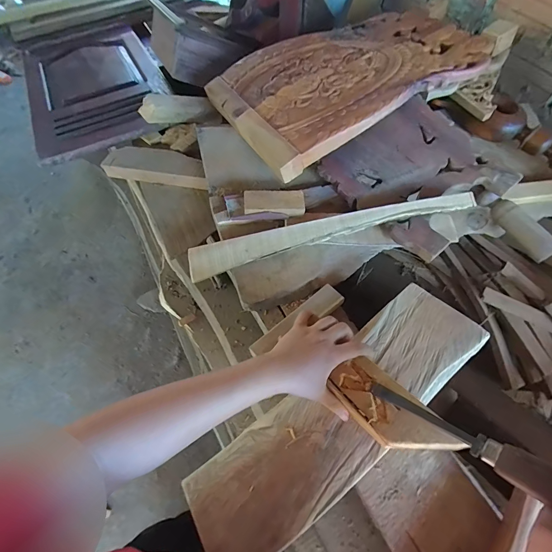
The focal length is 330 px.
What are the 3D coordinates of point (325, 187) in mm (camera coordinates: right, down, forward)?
(99, -175, 645)

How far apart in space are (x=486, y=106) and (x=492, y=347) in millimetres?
527

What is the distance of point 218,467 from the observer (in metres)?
0.41

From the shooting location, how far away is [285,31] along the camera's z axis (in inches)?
35.75

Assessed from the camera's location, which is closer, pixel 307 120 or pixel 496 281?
pixel 307 120

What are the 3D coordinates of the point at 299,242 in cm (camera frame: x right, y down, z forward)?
(4.0, -5.9, 56.5)

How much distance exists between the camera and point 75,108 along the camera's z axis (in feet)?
3.00

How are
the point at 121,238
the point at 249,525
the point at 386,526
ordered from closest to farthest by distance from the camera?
the point at 249,525
the point at 386,526
the point at 121,238

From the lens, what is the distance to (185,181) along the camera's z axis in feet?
2.42

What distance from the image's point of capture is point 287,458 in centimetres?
40.7

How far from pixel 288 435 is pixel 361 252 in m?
0.35

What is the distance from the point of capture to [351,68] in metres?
0.66

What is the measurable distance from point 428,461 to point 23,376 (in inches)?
61.07

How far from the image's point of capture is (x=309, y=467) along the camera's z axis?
15.72 inches

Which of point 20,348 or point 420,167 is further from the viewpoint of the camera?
point 20,348

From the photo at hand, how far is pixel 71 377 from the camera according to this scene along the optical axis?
1332mm

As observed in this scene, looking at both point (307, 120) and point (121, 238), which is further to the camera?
point (121, 238)

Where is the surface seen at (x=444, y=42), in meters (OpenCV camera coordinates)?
(0.377, -0.523, 0.727)

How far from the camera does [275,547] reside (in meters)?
0.36

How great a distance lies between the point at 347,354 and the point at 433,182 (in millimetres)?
401

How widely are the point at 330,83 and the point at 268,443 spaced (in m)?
0.65

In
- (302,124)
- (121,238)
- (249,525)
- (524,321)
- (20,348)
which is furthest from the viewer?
(121,238)

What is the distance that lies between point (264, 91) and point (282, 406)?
0.60 meters
